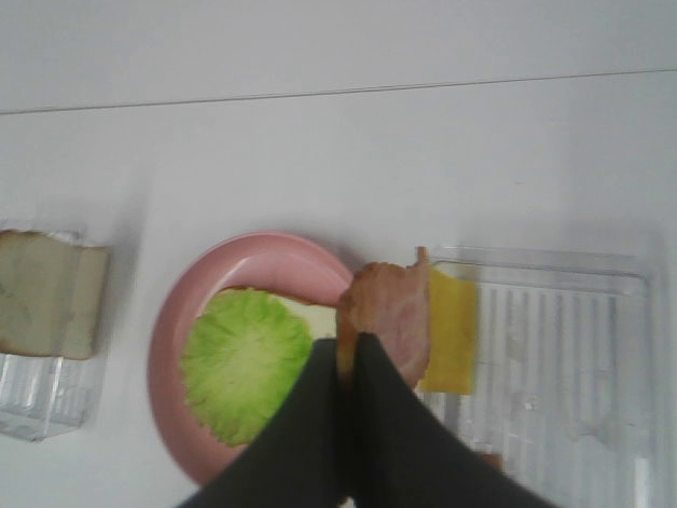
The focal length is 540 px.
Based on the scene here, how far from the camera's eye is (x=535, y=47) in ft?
1.357

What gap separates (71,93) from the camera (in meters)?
0.600

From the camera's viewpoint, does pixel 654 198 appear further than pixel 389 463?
Yes

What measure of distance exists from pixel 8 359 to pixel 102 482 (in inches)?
6.83

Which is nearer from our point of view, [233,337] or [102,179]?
[233,337]

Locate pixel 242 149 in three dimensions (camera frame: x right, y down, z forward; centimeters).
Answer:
(-9.0, -9.8, 50.0)

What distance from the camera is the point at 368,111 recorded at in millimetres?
457

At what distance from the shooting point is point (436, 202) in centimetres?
42.0

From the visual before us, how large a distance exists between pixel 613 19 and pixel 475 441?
321 mm

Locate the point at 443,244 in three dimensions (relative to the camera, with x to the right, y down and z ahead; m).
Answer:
(0.080, -0.007, 0.411)

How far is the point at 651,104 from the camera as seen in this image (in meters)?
0.377

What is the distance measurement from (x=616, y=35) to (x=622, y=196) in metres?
0.123

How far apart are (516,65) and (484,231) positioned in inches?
5.26

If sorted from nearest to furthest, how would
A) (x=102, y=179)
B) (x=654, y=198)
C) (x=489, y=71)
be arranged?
(x=654, y=198) < (x=489, y=71) < (x=102, y=179)

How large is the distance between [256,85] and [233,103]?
0.028 m

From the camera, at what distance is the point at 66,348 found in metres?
0.485

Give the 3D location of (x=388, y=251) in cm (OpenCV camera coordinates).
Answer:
(4.0, -0.2, 42.6)

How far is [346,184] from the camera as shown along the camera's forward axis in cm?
45.2

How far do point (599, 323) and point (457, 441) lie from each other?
326 millimetres

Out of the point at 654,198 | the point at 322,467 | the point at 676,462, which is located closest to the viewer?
the point at 322,467

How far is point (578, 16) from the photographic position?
406mm

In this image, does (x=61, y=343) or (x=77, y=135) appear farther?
(x=77, y=135)

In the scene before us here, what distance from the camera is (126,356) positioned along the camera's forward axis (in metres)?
0.506
